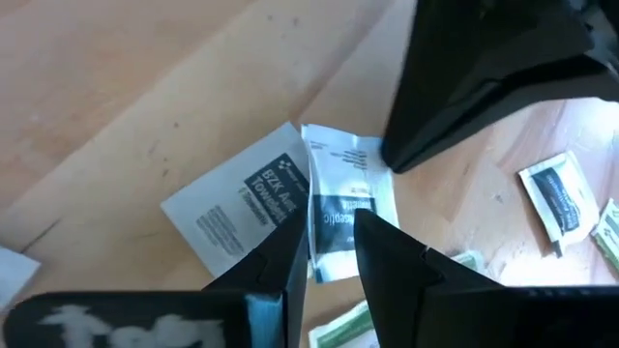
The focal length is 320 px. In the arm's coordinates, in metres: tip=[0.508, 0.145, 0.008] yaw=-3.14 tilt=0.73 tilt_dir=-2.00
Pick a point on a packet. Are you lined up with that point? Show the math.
Packet: at (557, 188)
Spot straight below the gripper: (329, 227)
Error right in the picture ≈ 0.150 m
Error up in the picture ≈ 0.030 m
Picture right, in the arm's axes = (cos(yaw), sin(yaw)) = (cos(-3.14), sin(-3.14)) = (-1.000, -0.002)
Picture up, in the arm's axes = (-sin(yaw), cos(yaw)) = (0.002, -1.000)
Move = error right · picture right + error up · picture up = 0.150 · (-1.000, -0.002) + 0.030 · (0.002, -1.000) = (-0.150, -0.030) m
Goal = tip + move = (0.508, 0.145) + (-0.150, -0.030) = (0.358, 0.115) m
Length of the move = √((-0.150)² + (-0.030)²) = 0.153 m
Lined up (within 0.02 m)? 0.153 ≥ 0.02, so no
